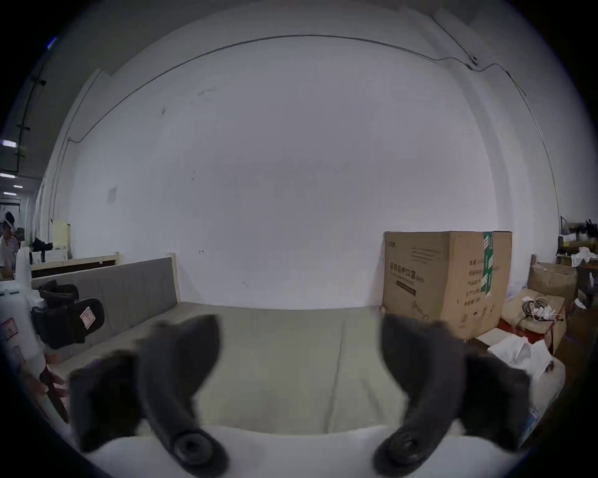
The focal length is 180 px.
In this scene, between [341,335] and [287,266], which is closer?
[341,335]

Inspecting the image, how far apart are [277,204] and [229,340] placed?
823 mm

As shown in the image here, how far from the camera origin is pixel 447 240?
0.48 meters

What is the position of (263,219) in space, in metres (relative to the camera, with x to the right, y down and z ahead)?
(-0.229, -0.128, 1.106)

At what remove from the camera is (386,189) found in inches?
41.88

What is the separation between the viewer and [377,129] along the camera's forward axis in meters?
1.04

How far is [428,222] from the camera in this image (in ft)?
3.46

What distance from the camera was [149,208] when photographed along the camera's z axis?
1.14 m

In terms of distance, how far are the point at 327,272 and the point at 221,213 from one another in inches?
31.64

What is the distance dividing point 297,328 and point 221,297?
1.999 ft

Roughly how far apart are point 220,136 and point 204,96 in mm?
576

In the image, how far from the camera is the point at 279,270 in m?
1.11

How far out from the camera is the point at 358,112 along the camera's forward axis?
1.05 meters

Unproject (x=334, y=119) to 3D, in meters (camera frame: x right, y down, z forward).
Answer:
(0.257, -0.854, 1.062)

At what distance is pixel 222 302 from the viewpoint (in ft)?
3.70

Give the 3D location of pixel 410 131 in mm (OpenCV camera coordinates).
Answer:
(869, -835, 1025)

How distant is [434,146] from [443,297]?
1238mm

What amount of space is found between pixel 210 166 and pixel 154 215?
2.130 feet

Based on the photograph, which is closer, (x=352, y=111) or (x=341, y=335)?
(x=341, y=335)

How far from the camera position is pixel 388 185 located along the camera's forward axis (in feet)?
3.48
